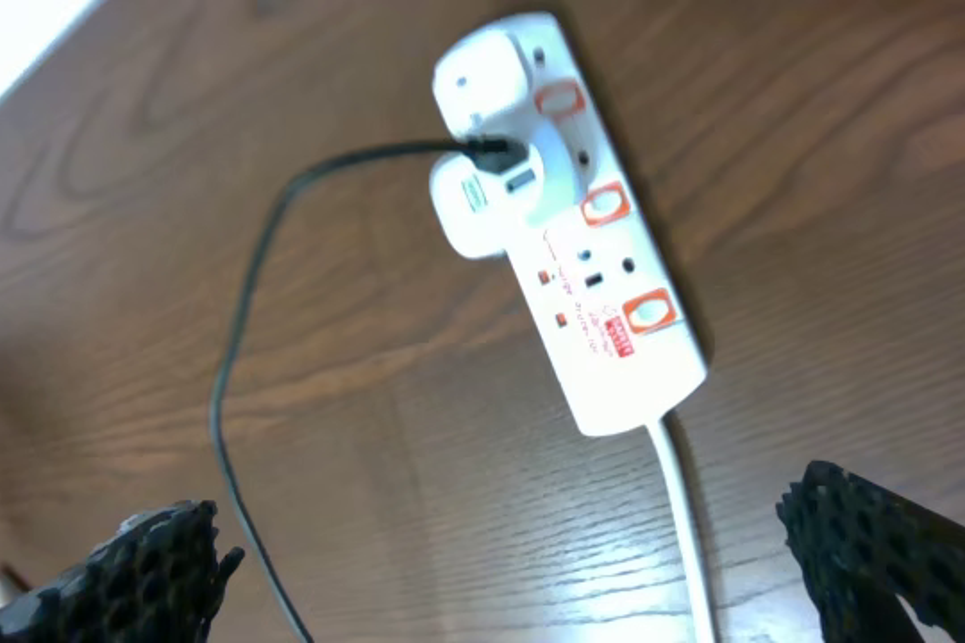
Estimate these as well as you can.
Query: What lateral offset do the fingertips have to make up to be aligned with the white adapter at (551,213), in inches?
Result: Right 1.2 in.
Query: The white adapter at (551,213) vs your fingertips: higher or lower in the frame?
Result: Higher.
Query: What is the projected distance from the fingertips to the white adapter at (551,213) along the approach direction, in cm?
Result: 17.9 cm.
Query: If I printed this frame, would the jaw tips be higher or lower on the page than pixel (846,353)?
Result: Lower.
